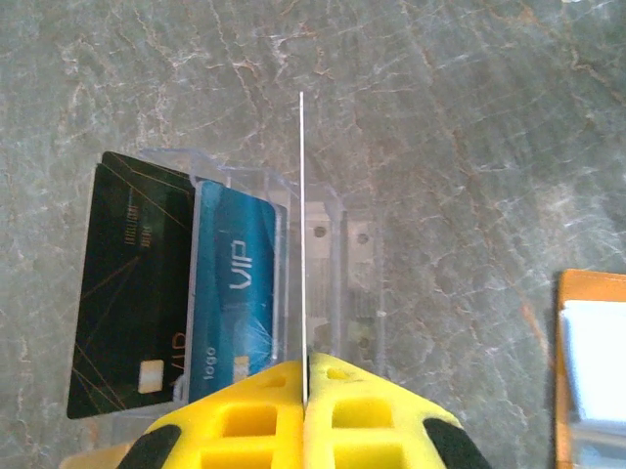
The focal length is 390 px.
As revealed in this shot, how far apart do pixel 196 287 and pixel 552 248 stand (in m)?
0.20

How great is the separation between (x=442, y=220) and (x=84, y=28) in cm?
29.2

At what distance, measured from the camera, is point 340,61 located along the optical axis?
25.8cm

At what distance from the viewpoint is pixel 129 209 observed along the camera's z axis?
140mm

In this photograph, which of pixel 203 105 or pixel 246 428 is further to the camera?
pixel 203 105

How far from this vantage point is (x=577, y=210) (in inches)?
8.84

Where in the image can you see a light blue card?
(235, 283)

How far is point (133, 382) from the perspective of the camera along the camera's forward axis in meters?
0.13

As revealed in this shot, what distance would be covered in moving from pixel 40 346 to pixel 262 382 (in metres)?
0.23

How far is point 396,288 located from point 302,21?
19.3 cm

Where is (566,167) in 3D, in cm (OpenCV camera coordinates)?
(15.6, -4.1, 23.0)

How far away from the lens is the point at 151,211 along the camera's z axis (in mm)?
146

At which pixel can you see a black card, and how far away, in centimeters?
(127, 283), 13.7 centimeters

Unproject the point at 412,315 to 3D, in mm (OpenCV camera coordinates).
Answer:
(60, 46, 223)

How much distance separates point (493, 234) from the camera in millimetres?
227

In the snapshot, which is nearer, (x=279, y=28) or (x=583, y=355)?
(x=583, y=355)

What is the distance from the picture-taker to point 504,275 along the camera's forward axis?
22.2 cm

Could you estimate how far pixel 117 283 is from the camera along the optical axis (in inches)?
5.28

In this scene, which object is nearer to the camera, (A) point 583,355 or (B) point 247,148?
(A) point 583,355
